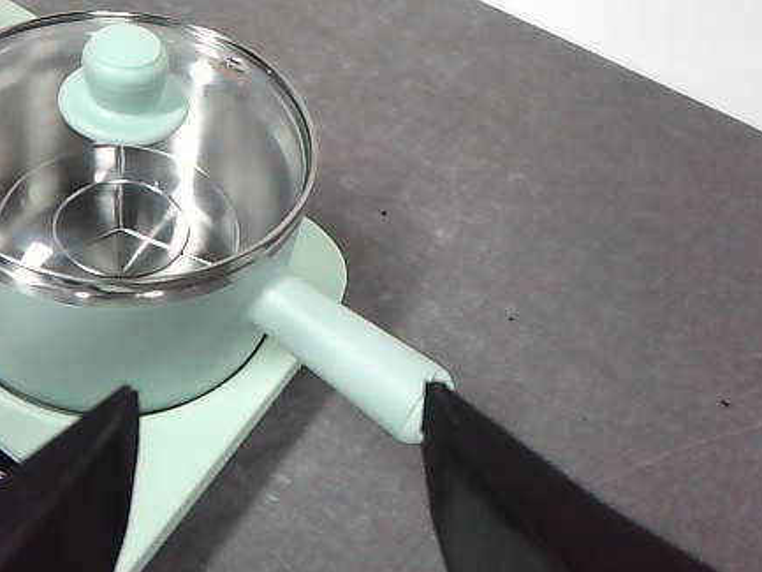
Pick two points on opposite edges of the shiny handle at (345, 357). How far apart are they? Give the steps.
Real size ≈ 2.8 cm
Edge pixels: (329, 383), (368, 322)
Size in pixels = √((368 − 329)² + (383 − 322)²) = 72 px
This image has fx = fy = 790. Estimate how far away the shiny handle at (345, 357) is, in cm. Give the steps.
Depth = focal length × real size ÷ size in pixels = 790 × 2.8 ÷ 72 = 30.7 cm
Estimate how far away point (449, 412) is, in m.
0.108
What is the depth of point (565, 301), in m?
0.489
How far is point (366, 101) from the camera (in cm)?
58.9
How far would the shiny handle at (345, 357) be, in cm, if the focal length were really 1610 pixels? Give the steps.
Depth = focal length × real size ÷ size in pixels = 1610 × 2.8 ÷ 72 = 62.6 cm
